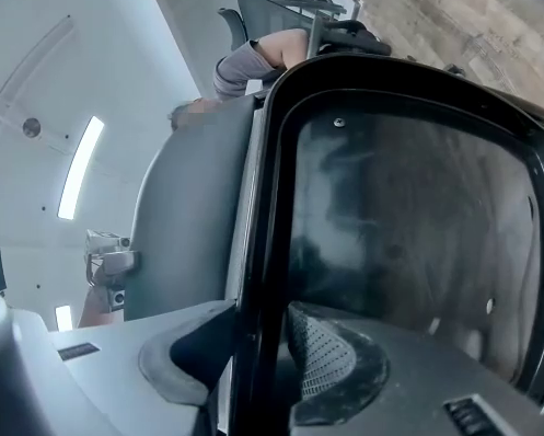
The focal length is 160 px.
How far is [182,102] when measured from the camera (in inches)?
97.44

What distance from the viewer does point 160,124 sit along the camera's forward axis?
2831 millimetres

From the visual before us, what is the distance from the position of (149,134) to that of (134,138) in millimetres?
401

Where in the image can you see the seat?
[402,234]

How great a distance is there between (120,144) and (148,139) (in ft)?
2.194

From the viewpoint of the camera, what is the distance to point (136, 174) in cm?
267.9

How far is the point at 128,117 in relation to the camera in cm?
210.6

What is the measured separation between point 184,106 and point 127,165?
300.1 cm

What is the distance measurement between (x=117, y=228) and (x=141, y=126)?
2.027 metres

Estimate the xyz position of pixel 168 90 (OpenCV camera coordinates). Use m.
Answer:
(-1.767, -2.237, 2.153)

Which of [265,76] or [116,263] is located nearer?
[116,263]

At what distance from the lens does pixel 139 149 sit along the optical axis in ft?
8.515

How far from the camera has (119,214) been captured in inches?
95.69

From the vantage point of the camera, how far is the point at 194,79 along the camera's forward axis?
199.3 centimetres

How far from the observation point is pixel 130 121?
7.131ft

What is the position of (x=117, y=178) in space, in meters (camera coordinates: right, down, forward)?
(-2.762, -0.743, 2.254)
